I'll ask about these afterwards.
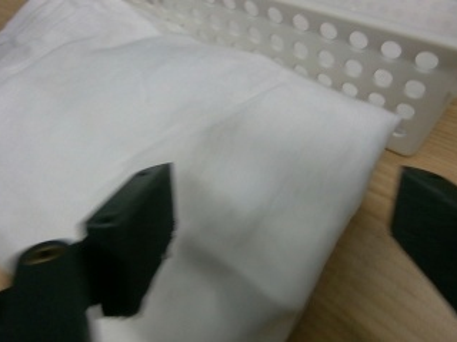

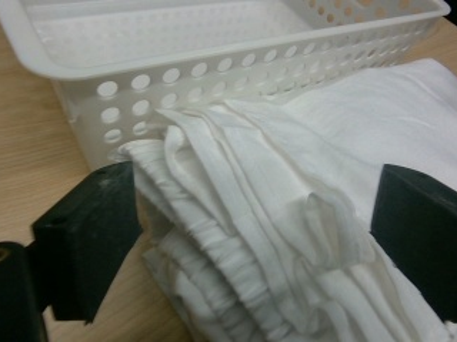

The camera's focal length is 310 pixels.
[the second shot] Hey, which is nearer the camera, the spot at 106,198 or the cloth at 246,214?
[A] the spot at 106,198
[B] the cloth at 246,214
[A]

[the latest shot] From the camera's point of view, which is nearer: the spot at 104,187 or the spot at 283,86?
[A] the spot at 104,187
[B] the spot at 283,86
[A]

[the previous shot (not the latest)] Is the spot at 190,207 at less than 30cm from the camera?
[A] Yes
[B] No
[A]

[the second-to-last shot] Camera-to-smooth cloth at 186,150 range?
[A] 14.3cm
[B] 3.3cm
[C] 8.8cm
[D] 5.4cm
[A]

